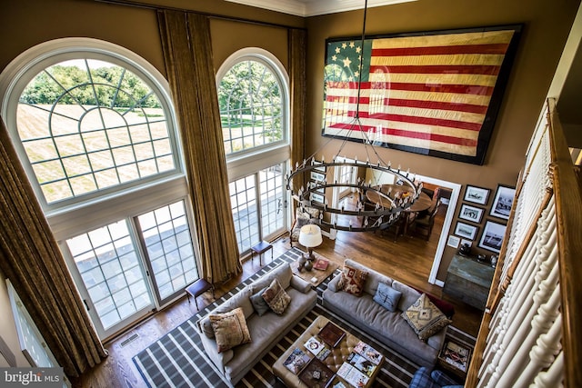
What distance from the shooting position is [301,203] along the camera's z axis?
2.82 metres

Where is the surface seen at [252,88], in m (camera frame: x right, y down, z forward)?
(-0.79, -2.16, 5.66)

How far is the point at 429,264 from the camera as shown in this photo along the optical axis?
6484 mm

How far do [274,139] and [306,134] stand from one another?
0.94 m

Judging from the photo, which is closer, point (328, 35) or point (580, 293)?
point (580, 293)

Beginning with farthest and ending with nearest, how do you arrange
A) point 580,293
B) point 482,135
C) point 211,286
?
1. point 211,286
2. point 482,135
3. point 580,293

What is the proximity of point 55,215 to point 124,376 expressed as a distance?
2.55 m

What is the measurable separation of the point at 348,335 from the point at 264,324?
1.34m

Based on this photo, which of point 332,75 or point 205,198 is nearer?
point 205,198

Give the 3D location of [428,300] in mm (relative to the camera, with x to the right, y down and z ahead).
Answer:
(2206, 1704, 4430)

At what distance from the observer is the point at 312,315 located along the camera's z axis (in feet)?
16.7

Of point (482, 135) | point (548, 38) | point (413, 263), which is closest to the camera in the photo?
point (548, 38)

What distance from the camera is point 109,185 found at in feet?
13.5

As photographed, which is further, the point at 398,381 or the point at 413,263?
the point at 413,263

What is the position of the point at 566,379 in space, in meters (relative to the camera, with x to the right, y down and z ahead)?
(0.55, 0.37, 0.55)

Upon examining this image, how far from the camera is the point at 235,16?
4.75 m

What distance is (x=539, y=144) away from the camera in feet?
8.31

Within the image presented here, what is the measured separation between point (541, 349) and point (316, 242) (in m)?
4.57

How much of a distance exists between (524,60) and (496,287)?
356 centimetres

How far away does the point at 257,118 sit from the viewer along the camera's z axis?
19.6 feet

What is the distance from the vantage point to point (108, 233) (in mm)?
4289

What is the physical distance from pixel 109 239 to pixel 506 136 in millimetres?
6412

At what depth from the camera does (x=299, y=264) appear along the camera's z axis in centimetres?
577
